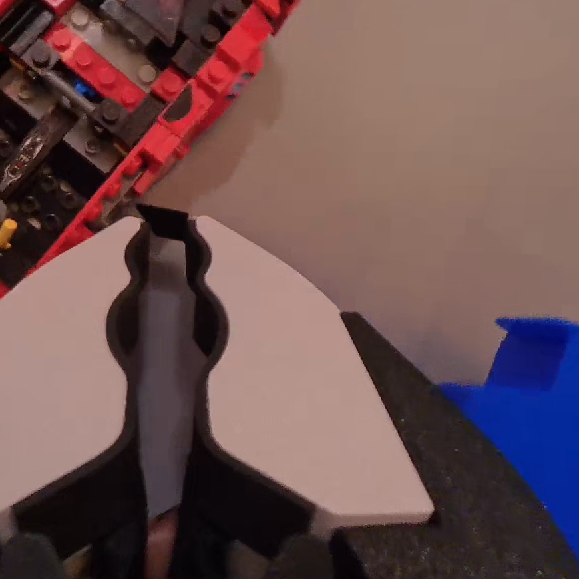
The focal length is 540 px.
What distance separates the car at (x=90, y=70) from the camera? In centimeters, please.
Around 13.0cm.
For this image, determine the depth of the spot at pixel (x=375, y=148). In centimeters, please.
Around 18.0cm.
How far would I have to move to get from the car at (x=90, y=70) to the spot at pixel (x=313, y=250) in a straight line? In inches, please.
Around 3.3in.
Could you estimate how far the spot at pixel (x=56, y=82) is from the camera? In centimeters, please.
Around 12.9cm.
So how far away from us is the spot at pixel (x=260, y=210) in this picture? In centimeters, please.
Around 16.7cm.
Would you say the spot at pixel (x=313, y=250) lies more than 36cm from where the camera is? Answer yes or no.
No.
